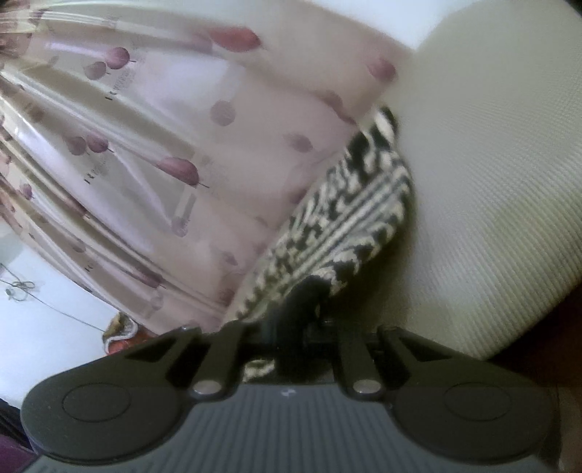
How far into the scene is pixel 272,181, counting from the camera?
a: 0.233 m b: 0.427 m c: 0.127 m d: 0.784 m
d: 0.784 m
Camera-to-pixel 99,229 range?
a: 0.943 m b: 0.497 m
a: 0.943 m
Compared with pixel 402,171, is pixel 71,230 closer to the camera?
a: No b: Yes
a: No
